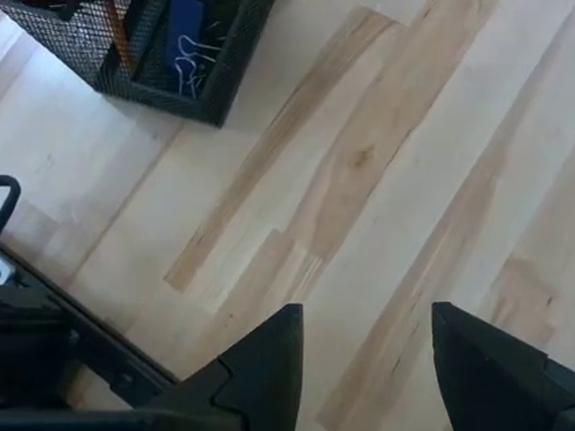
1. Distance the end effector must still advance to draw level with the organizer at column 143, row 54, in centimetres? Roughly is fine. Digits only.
21
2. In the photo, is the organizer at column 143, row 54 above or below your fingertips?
above
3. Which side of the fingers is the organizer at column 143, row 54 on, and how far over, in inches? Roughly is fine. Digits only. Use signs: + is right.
-5
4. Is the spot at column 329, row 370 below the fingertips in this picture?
yes
